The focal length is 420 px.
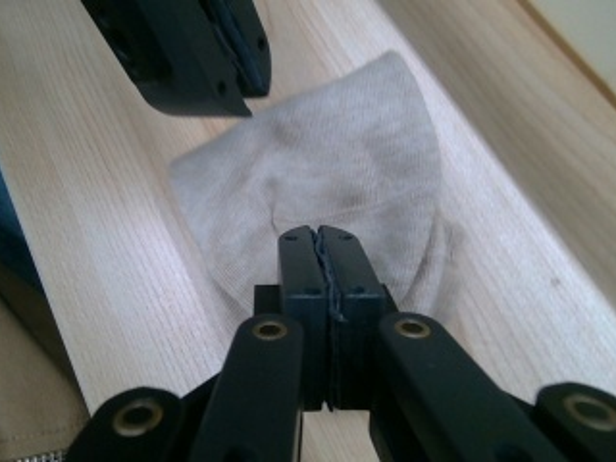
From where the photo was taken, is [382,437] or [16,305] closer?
[382,437]

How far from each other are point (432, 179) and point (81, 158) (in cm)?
13.6

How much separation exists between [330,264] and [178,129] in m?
0.114

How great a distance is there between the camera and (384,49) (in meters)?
0.166

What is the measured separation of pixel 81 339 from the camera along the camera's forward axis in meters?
0.146

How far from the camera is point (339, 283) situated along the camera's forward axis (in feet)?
0.216

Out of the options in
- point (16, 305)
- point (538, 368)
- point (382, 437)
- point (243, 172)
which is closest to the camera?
point (382, 437)

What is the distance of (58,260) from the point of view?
0.505 ft

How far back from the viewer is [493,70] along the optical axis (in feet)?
0.528

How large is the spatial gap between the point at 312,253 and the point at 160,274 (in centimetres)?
9.1

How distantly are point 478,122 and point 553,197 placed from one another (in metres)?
0.037

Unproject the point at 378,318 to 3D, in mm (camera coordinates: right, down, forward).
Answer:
(10, 13, 64)

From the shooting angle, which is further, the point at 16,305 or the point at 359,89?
the point at 16,305

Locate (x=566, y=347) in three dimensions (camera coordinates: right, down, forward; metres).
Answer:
(0.082, 0.037, 0.138)

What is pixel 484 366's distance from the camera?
0.451 ft

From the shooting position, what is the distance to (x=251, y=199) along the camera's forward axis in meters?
0.155

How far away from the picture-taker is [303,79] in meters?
0.165

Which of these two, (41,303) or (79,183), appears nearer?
(79,183)

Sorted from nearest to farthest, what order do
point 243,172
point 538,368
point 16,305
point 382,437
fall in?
point 382,437
point 538,368
point 243,172
point 16,305

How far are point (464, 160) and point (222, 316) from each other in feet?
0.336

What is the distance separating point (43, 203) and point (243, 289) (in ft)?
0.297

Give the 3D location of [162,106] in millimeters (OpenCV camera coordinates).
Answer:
(-31, -27, 88)

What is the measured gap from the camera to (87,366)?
144 mm
